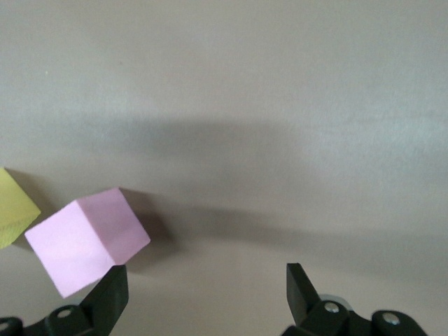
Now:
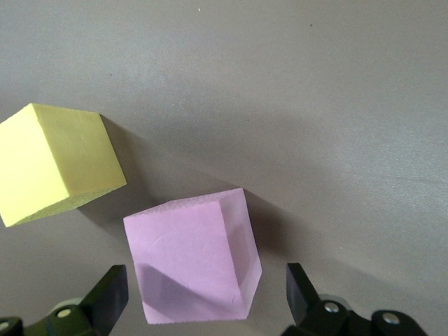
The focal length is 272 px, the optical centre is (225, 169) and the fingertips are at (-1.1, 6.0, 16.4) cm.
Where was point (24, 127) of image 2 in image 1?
out of view
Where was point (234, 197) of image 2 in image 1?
[103, 195]
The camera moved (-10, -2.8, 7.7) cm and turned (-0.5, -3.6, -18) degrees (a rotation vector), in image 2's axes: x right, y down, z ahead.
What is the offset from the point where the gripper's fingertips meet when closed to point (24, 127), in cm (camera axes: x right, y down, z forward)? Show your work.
In image 1: out of view, so can't triangulate
Estimated depth: about 16.4 cm
Right of the camera: about -12.3 cm
Down from the camera: about -2.5 cm
Offset = (right, down, depth) - fingertips = (-12.3, -2.5, 16.4) - (-1.1, 6.0, 16.4) = (-11.2, -8.5, 0.0) cm
Between the fingers? no
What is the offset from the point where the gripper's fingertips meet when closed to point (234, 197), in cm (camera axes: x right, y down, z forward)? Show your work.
In image 1: (103, 195)
Lens distortion: small
Corrected for the turn = (103, 195) rotated by (0.5, 3.6, 18) degrees = (121, 157)
Shift in x = 121 - 234 = -113 px
Pixels from centre = 121 - 225 = -104 px
Depth = (focal length * move right - pixels from centre * move ahead) / shift = (272 * (-10) - (-104) * 7.7) / (-113) = (-2720 - (-800.8)) / (-113) = -1919.2 / (-113) = 17.0 cm
Right of the camera = (x - centre x) * depth / focal length = (234 - 225) * 17.0 / 272 = 0.6 cm
Down from the camera = (y - centre y) * depth / focal length = (197 - 169) * 17.0 / 272 = 1.8 cm
Offset = (right, down, depth) - fingertips = (0.6, 1.8, 17.0) - (-1.1, 6.0, 16.4) = (1.7, -4.2, 0.6) cm
Between the fingers? no
